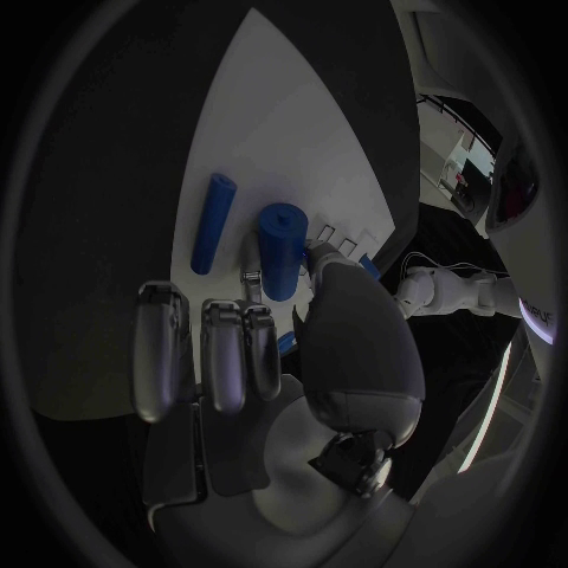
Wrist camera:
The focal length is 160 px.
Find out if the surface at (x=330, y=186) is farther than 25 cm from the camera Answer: No.
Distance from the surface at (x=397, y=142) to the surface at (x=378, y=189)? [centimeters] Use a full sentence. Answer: Between the surface at (x=378, y=189) and the surface at (x=397, y=142), the distance is 5.5 cm.
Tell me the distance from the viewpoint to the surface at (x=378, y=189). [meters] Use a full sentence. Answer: The surface at (x=378, y=189) appears at a camera distance of 0.168 m.
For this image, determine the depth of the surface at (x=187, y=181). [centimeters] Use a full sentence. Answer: The surface at (x=187, y=181) has a depth from the camera of 6.9 cm.
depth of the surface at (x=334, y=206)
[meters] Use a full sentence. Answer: Measured from the camera, the surface at (x=334, y=206) is 0.145 m away.
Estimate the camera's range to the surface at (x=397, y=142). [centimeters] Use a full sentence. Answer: The camera sees the surface at (x=397, y=142) at a depth of 12.8 cm.
